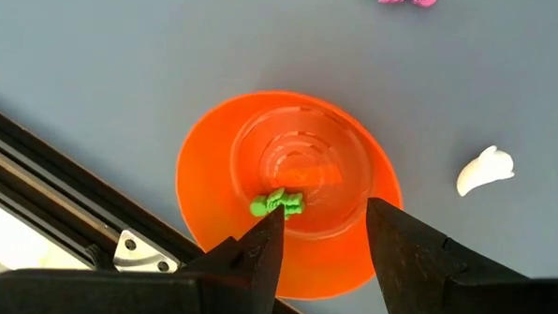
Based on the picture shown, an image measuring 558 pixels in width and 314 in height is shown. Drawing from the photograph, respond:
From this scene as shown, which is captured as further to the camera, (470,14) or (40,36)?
(40,36)

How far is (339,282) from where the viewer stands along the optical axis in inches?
6.79

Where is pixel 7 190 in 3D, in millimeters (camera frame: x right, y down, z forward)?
(-218, 27, 250)

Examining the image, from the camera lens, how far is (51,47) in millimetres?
211

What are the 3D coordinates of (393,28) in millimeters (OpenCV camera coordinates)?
(58, -65, 151)

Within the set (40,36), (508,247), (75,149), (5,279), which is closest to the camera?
(5,279)

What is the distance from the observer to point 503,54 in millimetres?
142

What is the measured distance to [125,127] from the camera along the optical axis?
21.8 centimetres

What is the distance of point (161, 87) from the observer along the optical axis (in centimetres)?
19.9

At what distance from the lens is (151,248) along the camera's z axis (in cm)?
22.5

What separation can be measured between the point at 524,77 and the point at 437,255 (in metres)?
0.132

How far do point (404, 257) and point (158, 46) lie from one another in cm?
18.2

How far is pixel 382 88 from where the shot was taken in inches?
6.39

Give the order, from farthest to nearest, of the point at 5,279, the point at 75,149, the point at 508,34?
the point at 75,149, the point at 508,34, the point at 5,279

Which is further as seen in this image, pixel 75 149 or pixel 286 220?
pixel 75 149

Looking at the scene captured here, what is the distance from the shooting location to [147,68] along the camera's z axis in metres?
0.197

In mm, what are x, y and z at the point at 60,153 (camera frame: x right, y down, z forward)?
(-172, -3, 243)

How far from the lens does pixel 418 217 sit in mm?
183

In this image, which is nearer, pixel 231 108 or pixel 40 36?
pixel 231 108

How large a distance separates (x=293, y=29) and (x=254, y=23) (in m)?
0.022

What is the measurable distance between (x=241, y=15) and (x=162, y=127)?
0.302 ft

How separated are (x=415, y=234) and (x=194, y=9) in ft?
0.545

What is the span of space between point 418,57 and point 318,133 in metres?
0.066
